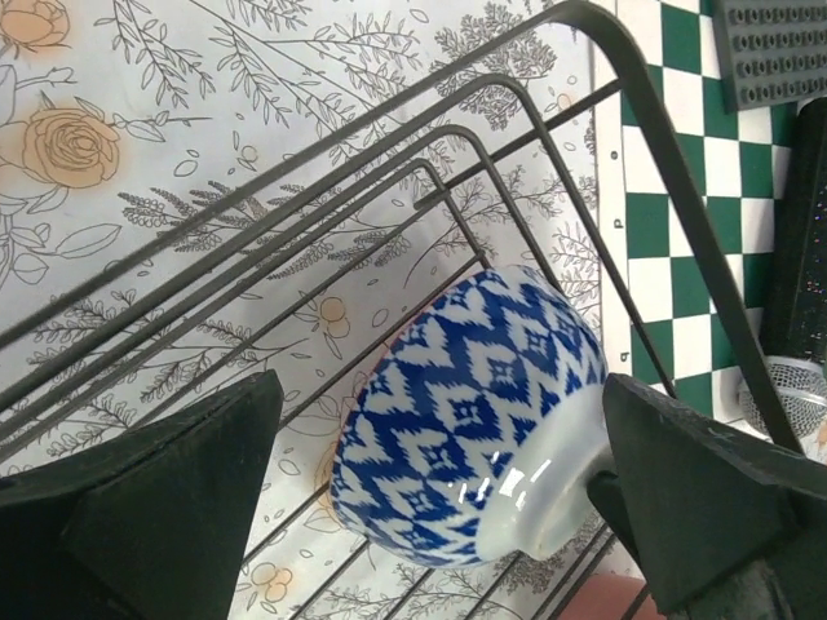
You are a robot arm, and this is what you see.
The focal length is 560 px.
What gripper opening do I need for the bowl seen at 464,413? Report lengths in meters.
around 0.077 m

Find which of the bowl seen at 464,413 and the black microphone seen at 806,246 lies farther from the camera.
the black microphone

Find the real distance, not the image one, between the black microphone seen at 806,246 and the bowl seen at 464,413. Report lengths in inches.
around 12.1 in

